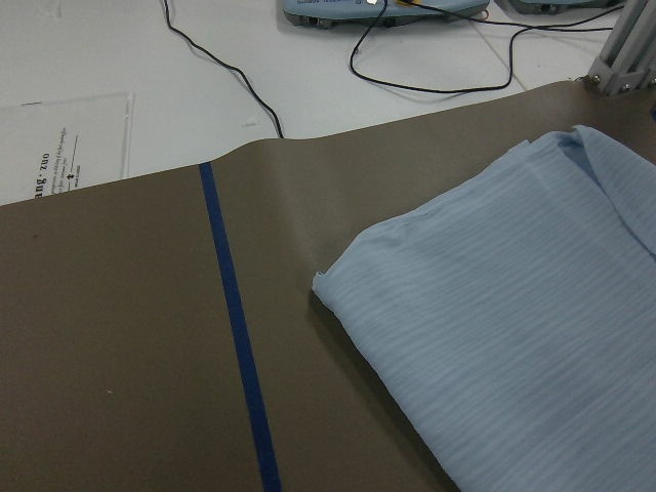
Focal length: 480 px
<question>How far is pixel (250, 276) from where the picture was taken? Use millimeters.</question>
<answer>339 mm</answer>
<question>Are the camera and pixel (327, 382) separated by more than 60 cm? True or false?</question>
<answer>false</answer>
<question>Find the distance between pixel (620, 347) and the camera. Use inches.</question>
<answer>12.1 in</answer>
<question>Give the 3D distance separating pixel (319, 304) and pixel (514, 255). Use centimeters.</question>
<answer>14.5 cm</answer>
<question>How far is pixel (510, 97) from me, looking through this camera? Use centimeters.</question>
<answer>44.3 cm</answer>
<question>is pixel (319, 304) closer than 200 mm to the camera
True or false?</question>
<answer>false</answer>
